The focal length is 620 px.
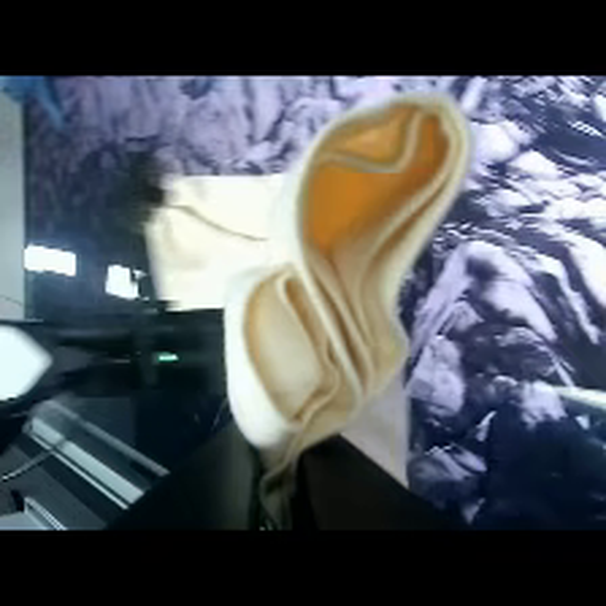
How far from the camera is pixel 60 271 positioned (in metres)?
0.907

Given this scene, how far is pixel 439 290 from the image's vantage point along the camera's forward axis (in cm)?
43.9

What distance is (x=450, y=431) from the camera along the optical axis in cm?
44.1

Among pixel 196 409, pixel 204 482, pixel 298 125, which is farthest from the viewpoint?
pixel 196 409

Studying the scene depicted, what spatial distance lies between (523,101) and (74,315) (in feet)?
2.181

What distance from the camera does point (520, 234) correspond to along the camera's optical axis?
1.289 ft

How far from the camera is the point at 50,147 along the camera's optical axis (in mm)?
917

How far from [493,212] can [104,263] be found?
0.533 metres

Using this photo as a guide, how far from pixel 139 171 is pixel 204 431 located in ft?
1.025

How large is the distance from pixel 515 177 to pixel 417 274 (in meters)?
0.094

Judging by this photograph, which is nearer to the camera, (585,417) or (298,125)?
(585,417)

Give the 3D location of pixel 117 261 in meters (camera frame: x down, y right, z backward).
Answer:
(-0.094, -0.183, -0.773)

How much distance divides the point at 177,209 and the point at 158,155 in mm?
76

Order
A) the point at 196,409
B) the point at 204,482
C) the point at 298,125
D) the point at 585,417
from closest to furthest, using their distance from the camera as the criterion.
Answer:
the point at 204,482
the point at 585,417
the point at 298,125
the point at 196,409

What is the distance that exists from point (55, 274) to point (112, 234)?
0.186 meters

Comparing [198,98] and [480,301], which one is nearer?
[480,301]

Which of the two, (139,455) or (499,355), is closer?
(499,355)

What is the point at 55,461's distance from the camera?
3.165 ft

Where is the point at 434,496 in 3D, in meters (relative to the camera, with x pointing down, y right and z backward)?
(0.117, 0.124, -0.453)

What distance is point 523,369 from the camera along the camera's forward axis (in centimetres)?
39.8

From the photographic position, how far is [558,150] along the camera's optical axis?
370mm

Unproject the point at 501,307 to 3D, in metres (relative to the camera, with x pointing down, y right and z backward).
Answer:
(-0.019, 0.155, -0.406)

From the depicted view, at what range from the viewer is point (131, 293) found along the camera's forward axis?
2.463ft
